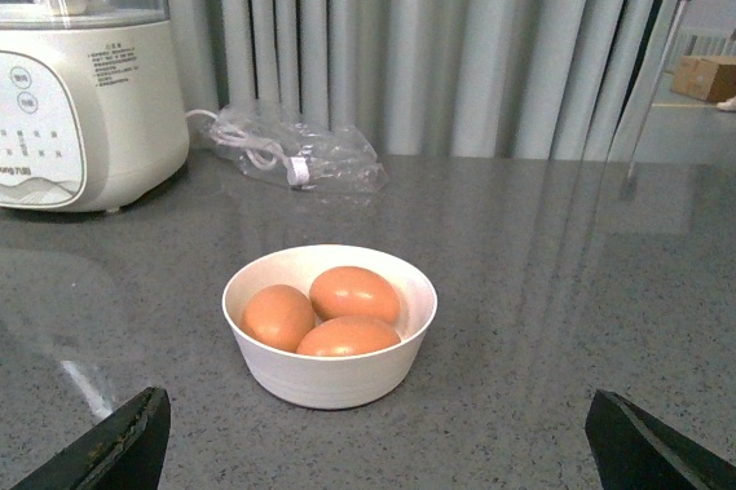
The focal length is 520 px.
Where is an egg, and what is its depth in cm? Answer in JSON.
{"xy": [348, 335], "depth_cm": 25.6}
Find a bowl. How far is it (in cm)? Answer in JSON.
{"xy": [325, 383], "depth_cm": 24.8}
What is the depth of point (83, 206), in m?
0.464
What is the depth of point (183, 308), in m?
0.356
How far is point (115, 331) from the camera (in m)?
0.332
